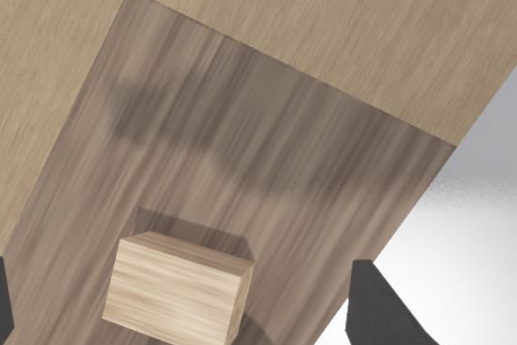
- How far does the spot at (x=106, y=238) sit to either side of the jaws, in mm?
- 58 millimeters to the left
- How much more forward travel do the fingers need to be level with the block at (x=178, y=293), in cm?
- 9.0 centimeters
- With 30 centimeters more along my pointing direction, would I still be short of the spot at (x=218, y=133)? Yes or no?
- no
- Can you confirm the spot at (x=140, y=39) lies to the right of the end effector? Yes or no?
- no
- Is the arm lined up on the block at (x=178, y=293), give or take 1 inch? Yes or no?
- no
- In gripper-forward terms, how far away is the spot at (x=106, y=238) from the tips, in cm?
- 14.6 centimeters
